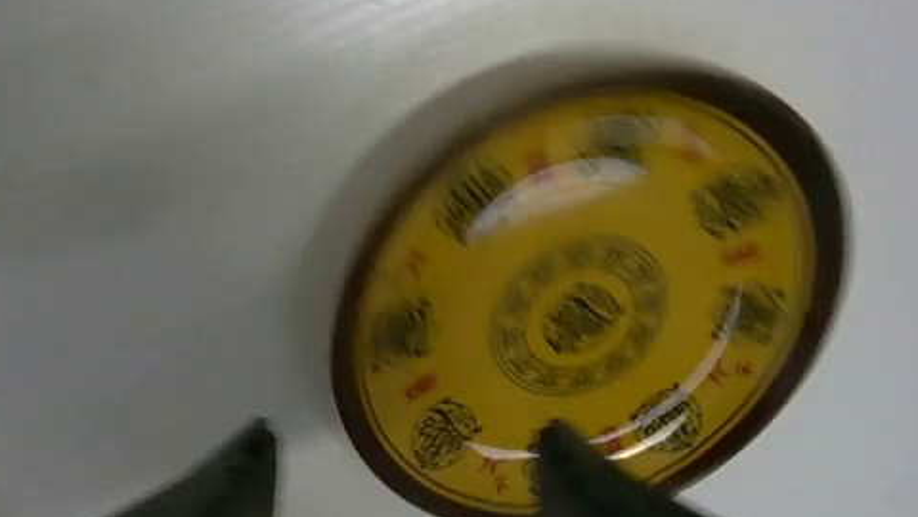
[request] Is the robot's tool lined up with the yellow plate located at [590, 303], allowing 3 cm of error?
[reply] No
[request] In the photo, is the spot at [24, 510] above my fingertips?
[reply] No
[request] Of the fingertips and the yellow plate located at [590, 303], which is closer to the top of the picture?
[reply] The yellow plate located at [590, 303]
